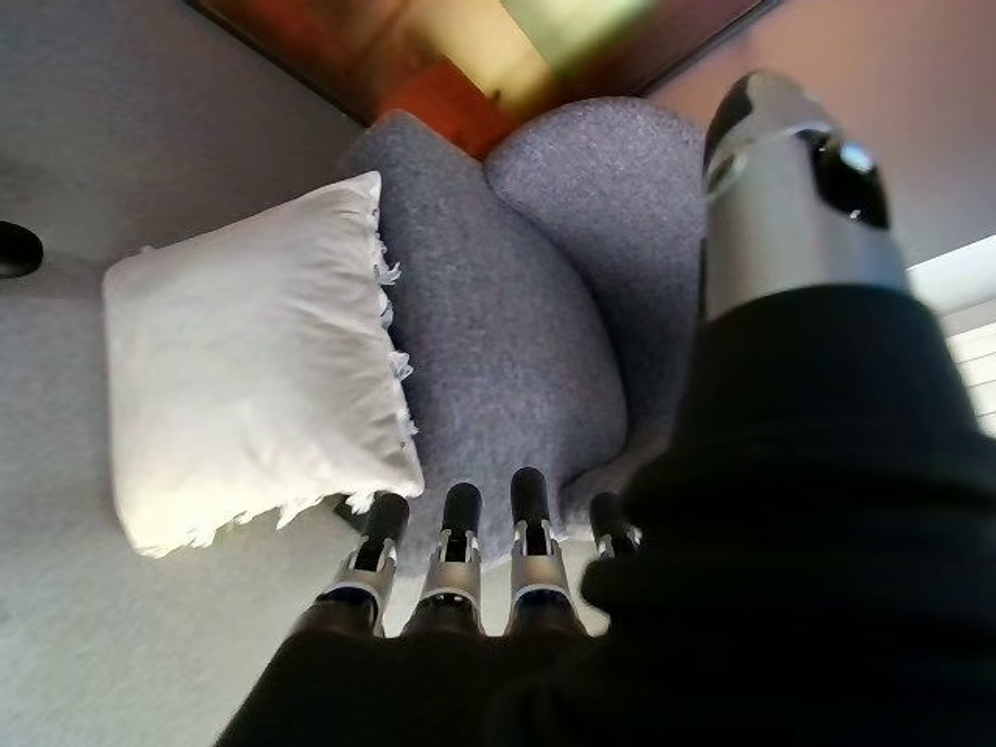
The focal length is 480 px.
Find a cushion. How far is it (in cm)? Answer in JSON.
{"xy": [257, 397], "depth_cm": 47.9}
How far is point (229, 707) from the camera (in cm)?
60.0
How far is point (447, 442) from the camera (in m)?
0.54
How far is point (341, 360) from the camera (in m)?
0.50
